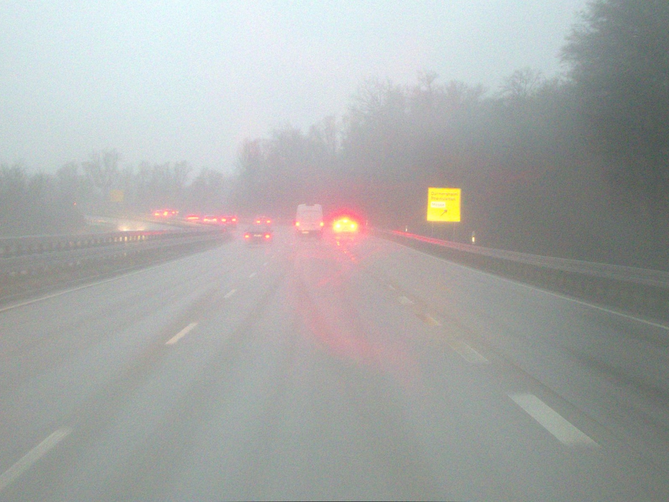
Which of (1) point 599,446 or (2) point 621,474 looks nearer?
(2) point 621,474

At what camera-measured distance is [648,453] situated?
389 inches

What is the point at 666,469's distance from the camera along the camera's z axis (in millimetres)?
9286

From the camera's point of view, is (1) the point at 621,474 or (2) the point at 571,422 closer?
(1) the point at 621,474

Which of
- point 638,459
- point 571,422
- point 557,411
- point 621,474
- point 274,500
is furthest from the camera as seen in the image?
point 557,411

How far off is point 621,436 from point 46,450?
4.18m

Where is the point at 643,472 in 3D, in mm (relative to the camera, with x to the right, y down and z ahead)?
(1972, 1401, 9149)

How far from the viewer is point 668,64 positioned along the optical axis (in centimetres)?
3744

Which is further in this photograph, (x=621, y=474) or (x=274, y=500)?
(x=621, y=474)

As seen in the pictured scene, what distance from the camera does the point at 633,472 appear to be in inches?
355

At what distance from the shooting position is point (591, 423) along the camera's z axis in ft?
37.6

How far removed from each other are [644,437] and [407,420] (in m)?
1.96

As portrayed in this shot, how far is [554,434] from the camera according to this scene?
10760 millimetres

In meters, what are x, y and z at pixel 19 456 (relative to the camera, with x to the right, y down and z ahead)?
(-2.11, 1.36, 9.60)

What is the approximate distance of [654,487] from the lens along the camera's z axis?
8.58 m

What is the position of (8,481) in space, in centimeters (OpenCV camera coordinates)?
(-192, 135, 847)

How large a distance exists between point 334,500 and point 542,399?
4.84 metres

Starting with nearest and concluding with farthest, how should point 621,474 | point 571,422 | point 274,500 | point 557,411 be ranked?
point 274,500, point 621,474, point 571,422, point 557,411

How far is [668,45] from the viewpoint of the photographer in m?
38.1

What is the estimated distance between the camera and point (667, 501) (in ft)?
27.4

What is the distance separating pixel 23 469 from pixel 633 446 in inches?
168

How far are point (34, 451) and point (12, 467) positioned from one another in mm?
579

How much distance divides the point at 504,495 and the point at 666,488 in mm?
1032
